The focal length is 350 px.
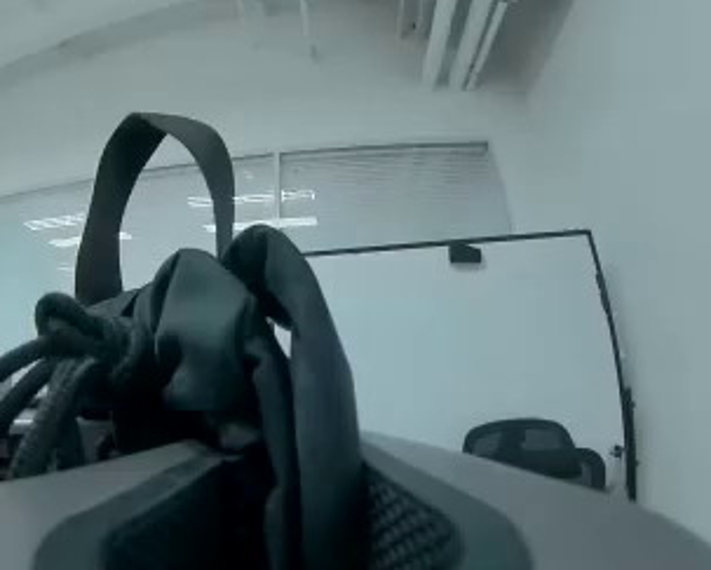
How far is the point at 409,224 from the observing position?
1.655m

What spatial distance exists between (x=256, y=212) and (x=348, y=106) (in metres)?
0.755

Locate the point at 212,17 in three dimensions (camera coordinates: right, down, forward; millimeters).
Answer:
(-864, -1748, 1802)

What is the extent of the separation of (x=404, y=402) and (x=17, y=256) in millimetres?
2222

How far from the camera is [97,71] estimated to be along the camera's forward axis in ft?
5.776

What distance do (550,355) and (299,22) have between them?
88.29 inches

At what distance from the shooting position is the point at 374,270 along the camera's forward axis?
125.7 centimetres

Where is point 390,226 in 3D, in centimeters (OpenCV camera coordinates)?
(16.7, -27.1, 164.9)

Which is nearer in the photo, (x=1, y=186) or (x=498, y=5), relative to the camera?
(x=498, y=5)

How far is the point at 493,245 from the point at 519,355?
1.279 feet

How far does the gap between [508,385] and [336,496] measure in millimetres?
1217

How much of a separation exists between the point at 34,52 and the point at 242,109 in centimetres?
160.8

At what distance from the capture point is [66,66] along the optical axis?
1.779 metres

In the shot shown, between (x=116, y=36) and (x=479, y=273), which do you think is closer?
(x=479, y=273)

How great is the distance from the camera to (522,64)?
1.718m

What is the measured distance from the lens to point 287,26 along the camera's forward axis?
1.868 m

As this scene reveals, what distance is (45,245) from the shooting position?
152.0 cm

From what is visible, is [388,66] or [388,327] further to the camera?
[388,66]

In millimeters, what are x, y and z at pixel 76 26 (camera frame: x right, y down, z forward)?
(-1657, -1611, 1421)

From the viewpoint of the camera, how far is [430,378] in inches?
45.95

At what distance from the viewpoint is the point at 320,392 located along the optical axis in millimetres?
88
